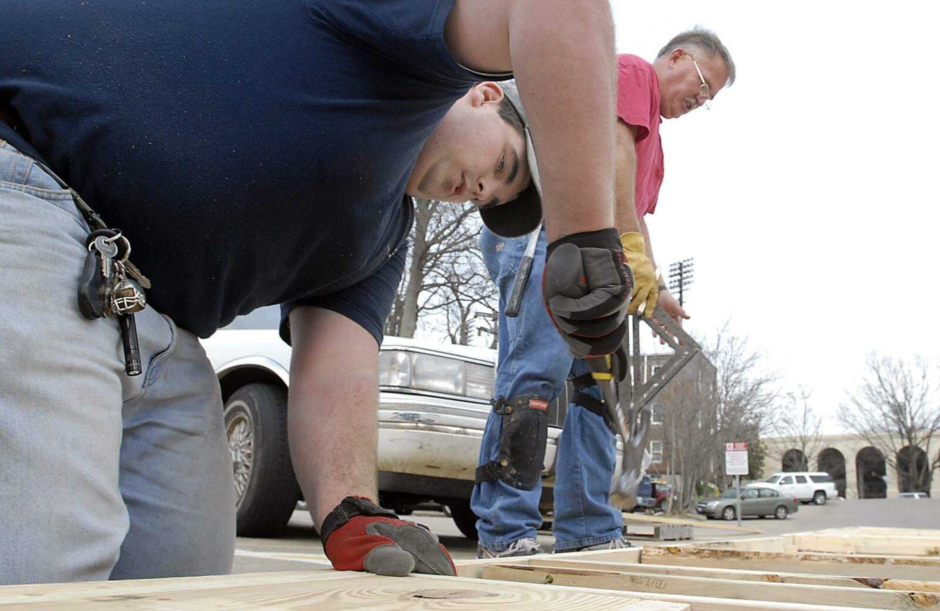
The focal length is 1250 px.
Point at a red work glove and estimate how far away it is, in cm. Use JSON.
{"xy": [381, 541], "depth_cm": 172.2}
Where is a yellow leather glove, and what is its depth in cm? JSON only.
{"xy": [640, 273], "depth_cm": 234.6}
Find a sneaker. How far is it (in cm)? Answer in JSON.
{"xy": [605, 545], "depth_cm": 285.6}
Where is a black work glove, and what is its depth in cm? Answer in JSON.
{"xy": [588, 291], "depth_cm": 165.4}
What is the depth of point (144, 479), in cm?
191.1
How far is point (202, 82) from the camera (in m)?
1.678
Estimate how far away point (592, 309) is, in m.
1.659
